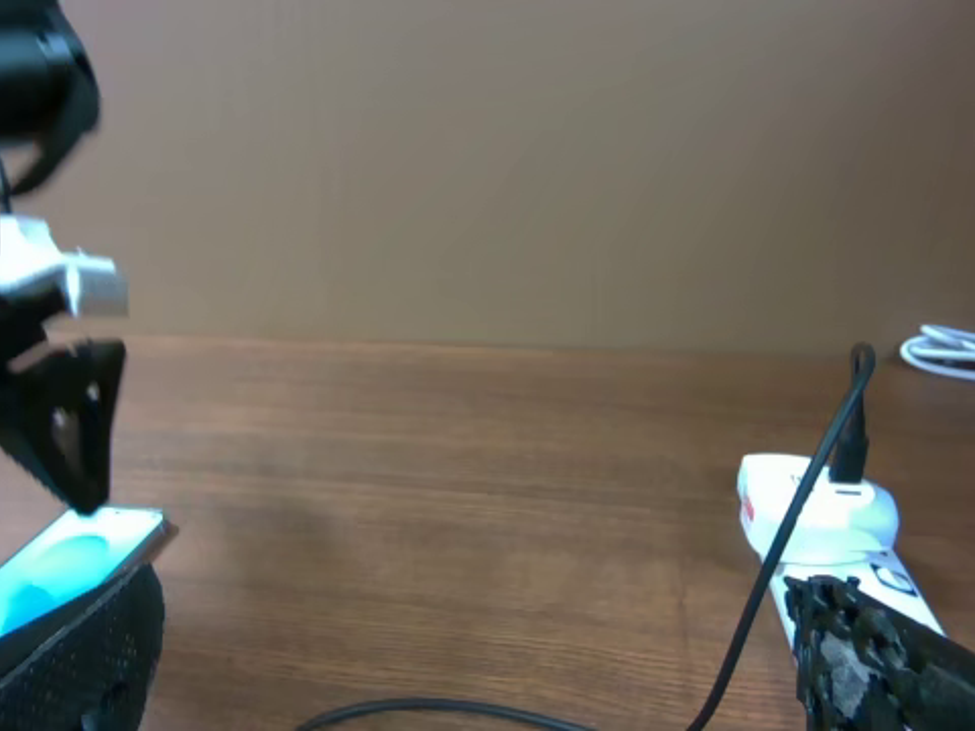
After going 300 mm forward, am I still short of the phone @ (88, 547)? no
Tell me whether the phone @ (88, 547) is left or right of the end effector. left
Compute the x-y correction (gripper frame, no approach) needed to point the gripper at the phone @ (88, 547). left by 227 mm and down by 180 mm
